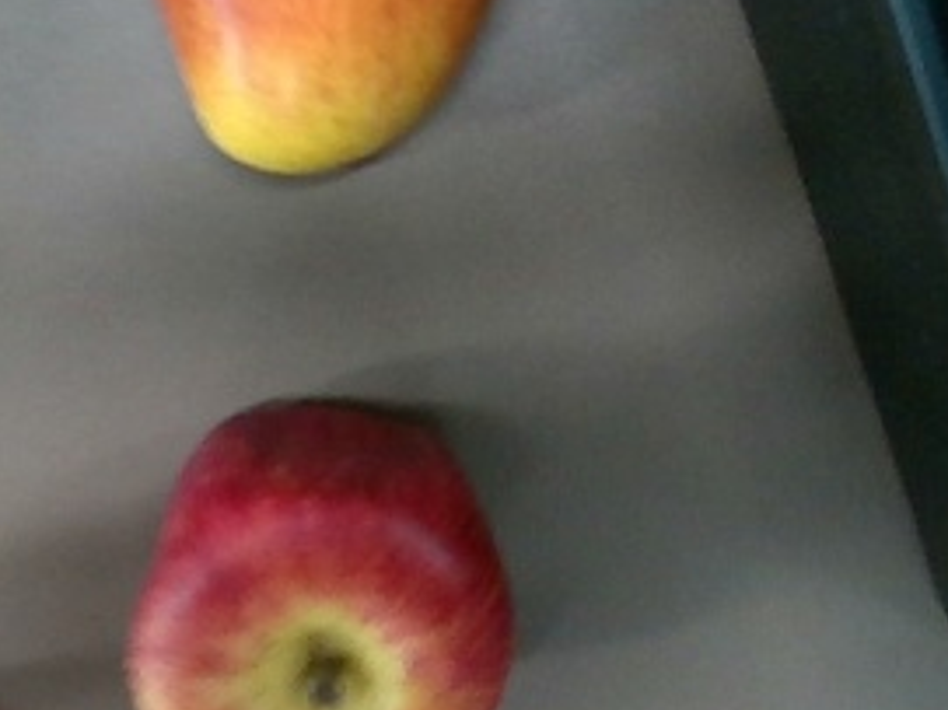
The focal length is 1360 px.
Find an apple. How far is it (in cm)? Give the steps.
Position in the image: (323, 610)
Opposite edges: (134, 617), (512, 617)
Size in pixels = 512 - 134 = 378 px
True size: about 6.3 cm
Distance from the camera = focal length * true size / size in pixels = 1360 * 6.3 / 378 = 22.7 cm
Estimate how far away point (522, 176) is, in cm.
26.1
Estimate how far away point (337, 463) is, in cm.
23.3
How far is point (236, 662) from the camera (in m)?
0.221
